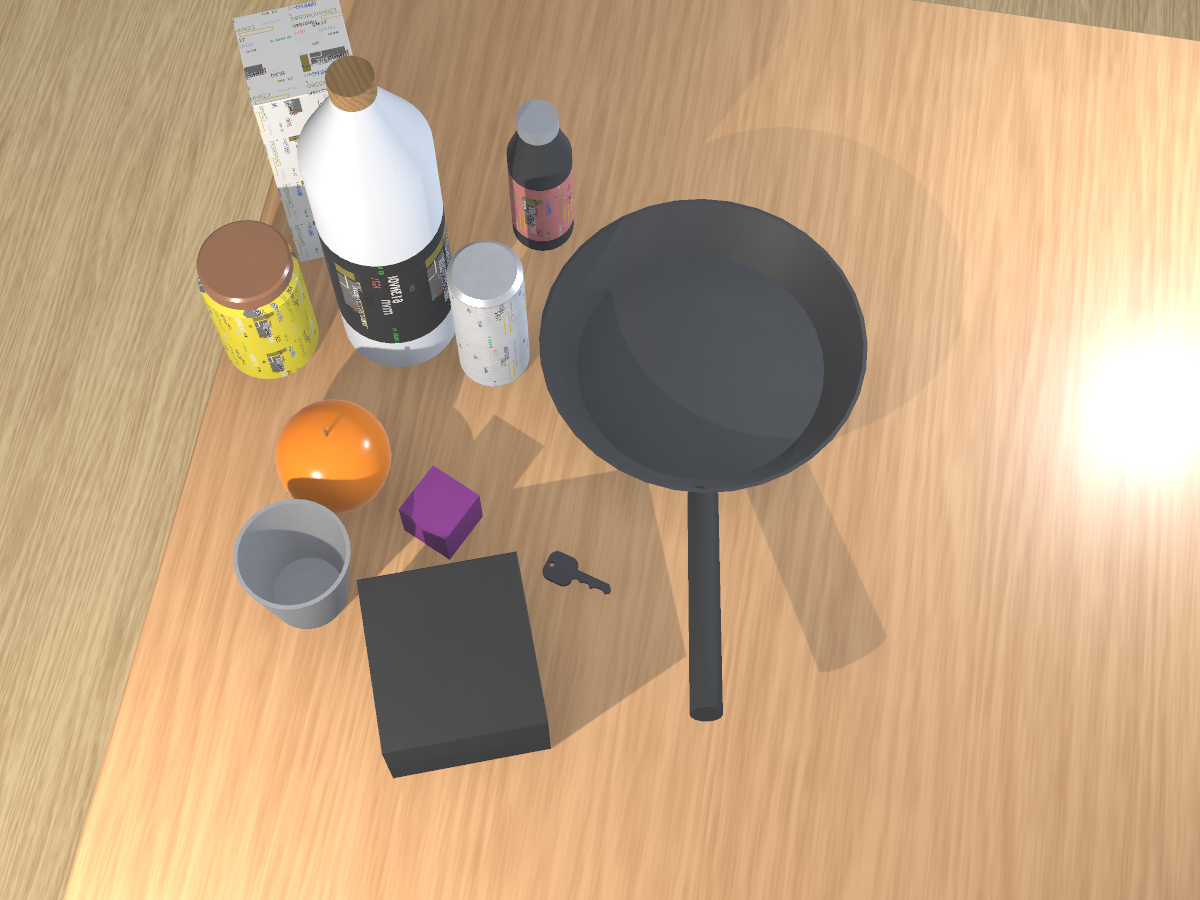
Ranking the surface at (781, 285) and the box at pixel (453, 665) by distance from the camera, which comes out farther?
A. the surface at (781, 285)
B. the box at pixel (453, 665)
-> A
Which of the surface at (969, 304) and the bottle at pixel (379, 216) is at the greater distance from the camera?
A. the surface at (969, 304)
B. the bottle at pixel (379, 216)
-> A
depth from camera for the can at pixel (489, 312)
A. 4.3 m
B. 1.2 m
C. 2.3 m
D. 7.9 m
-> B
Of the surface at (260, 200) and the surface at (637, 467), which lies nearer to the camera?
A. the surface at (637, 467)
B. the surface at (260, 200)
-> A
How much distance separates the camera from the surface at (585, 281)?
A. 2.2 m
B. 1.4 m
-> B
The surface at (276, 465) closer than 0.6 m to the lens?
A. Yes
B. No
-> B
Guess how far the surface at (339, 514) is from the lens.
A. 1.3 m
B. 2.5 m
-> A
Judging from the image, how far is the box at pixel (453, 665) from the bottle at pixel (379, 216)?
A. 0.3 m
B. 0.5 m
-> A
